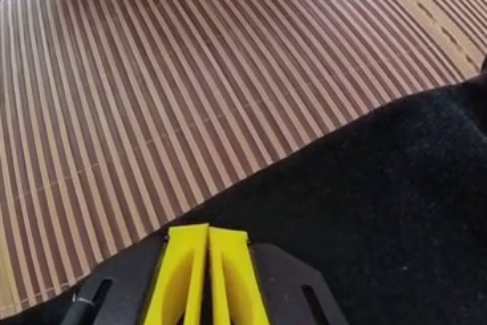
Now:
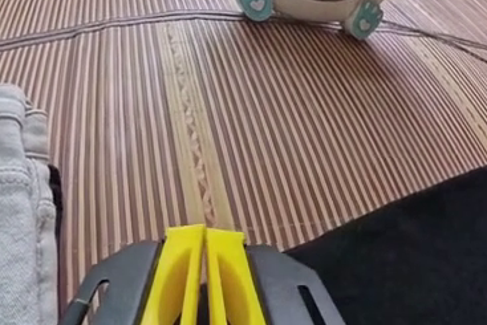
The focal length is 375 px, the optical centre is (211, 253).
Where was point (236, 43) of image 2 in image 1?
[46, 9]
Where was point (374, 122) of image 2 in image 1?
[233, 51]
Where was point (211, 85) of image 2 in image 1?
[5, 87]
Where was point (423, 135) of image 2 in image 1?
[320, 46]
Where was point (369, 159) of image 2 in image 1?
[219, 119]
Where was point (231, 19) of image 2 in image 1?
out of view
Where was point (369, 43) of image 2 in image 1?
out of view
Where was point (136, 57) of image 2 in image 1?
out of view
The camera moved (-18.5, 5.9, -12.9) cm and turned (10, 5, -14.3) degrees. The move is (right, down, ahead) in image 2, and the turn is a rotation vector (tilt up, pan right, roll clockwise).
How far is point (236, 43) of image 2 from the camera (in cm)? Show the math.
Match in image 1: (46, 9)
Lens distortion: too large to triangulate
Depth by eye ≈ 49.9 cm
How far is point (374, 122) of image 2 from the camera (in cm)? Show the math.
Match in image 1: (233, 51)
Lens distortion: too large to triangulate
Depth by eye ≈ 44.4 cm
